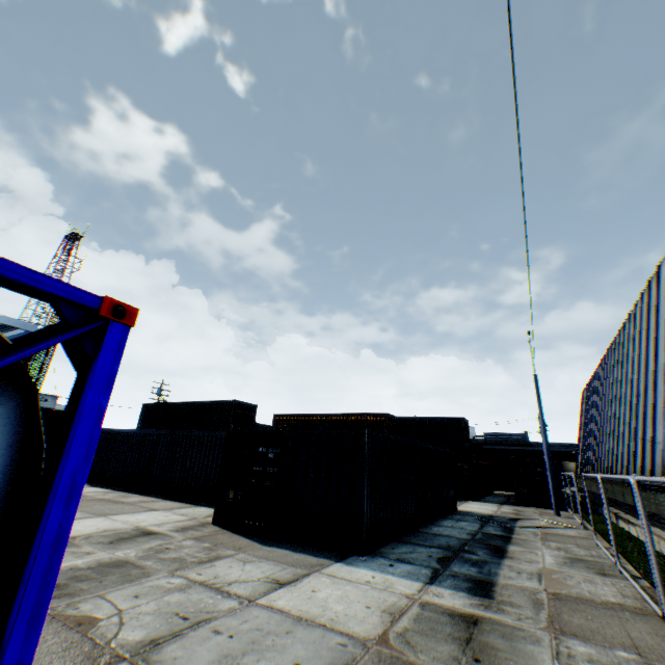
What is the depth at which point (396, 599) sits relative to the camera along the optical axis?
5625 millimetres

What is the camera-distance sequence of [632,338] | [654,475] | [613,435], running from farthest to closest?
[613,435] → [632,338] → [654,475]

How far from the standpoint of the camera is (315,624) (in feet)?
15.0

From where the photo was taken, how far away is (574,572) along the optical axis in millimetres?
7828

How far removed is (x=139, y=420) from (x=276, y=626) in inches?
1277

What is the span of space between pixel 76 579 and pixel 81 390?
19.5 feet

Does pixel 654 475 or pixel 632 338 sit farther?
pixel 632 338

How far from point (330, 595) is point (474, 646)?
2.29 metres

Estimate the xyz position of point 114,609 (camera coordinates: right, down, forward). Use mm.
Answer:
(-3046, 3875, 4652)

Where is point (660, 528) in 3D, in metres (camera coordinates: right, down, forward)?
(11.55, 6.90, 11.72)

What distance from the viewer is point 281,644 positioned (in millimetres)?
4051

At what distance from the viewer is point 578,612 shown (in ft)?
18.2

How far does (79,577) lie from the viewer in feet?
18.6

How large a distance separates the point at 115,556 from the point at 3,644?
6.86 metres

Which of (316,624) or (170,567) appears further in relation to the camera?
(170,567)

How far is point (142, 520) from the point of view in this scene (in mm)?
10367

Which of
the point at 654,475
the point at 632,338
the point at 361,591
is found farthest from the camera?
the point at 632,338

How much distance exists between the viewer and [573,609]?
567 cm

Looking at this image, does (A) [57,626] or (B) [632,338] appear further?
(B) [632,338]

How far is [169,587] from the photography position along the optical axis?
18.0 feet

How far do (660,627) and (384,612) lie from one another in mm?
4343

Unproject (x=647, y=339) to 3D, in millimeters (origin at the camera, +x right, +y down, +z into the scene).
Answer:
(14923, 320, 15734)

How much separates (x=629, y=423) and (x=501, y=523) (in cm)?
936
